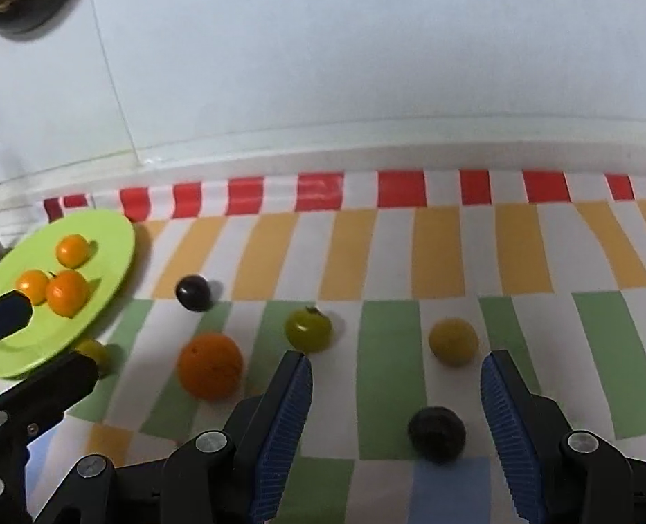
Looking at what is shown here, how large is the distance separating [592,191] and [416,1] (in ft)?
0.764

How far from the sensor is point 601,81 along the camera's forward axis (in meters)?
0.304

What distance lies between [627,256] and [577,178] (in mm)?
104

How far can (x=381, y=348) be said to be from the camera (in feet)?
0.856

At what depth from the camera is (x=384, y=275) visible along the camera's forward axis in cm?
30.9

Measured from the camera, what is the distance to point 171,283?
1.124 feet

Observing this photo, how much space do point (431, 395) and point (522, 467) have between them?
16.1 centimetres

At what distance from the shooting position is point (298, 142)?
39.4 cm

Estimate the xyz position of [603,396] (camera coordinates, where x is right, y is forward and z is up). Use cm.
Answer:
(15.7, 19.8, -8.1)

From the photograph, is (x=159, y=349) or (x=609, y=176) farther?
(x=609, y=176)

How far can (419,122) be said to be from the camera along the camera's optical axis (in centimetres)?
36.5

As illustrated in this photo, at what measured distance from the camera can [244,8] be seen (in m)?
0.315

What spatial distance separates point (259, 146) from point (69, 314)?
9.29 inches

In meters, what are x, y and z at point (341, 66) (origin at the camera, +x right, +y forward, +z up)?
(0.012, 0.341, 0.168)

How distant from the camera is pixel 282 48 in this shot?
0.336 metres

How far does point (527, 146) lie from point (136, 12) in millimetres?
389

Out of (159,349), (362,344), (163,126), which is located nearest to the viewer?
(362,344)

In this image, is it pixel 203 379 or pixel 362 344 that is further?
pixel 362 344

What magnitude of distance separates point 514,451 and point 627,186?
366 mm

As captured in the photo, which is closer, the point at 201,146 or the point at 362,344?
the point at 362,344

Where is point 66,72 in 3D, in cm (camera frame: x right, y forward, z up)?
(-28.6, 36.6, 19.5)

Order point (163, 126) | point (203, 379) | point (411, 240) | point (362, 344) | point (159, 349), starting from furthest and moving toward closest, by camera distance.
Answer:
point (163, 126) > point (411, 240) > point (159, 349) > point (362, 344) > point (203, 379)

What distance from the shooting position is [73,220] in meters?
0.423
